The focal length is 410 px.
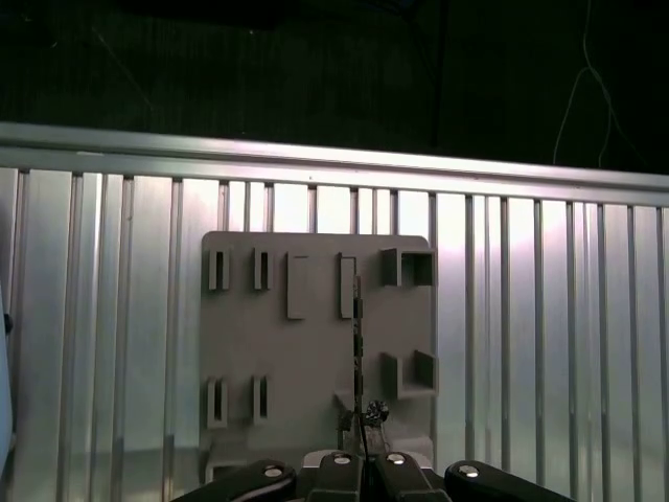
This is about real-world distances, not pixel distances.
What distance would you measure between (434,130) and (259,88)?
1.752 ft

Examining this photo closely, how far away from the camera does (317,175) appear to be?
0.38 m

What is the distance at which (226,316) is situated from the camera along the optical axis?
0.35 m

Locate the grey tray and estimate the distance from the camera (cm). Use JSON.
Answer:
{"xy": [273, 366], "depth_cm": 35.8}

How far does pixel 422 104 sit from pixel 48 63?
3.387 ft

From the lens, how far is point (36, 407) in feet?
1.06

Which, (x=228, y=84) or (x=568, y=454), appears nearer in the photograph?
(x=568, y=454)

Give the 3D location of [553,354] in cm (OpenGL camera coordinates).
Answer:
(22.4, -10.1, -42.1)

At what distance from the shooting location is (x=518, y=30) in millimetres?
1354

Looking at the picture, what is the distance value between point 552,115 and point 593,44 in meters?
0.32

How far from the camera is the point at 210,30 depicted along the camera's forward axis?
1.15 metres

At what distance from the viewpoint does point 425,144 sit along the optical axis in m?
1.26

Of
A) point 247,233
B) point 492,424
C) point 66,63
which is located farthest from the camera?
point 66,63

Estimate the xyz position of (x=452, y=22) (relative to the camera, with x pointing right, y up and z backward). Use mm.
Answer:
(373, 741, -1303)

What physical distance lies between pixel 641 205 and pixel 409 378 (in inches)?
12.97

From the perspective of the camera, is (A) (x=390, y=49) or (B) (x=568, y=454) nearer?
(B) (x=568, y=454)

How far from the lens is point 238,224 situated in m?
0.36

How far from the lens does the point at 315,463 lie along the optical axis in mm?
115
